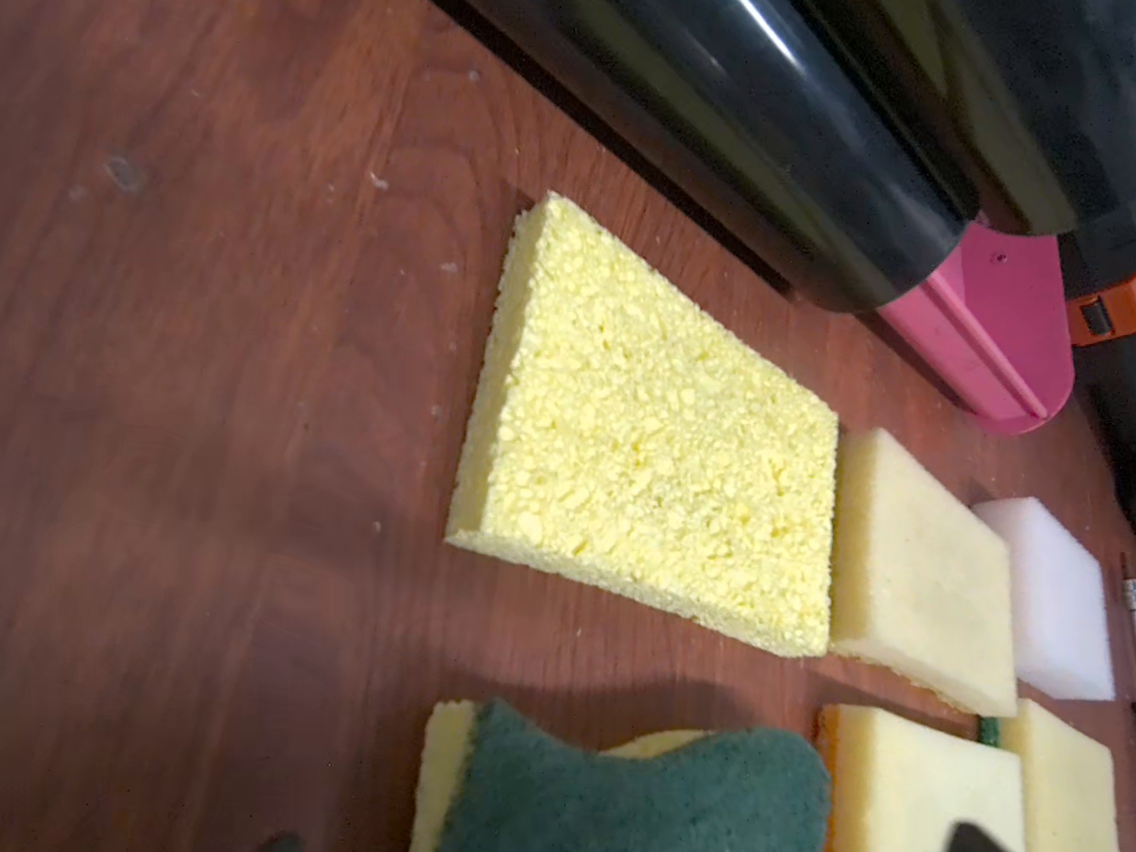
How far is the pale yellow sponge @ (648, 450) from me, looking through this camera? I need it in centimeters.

roughly 16 cm

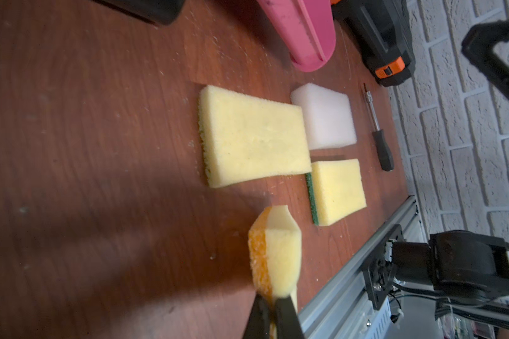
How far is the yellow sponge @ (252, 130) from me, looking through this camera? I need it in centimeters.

roughly 18 cm

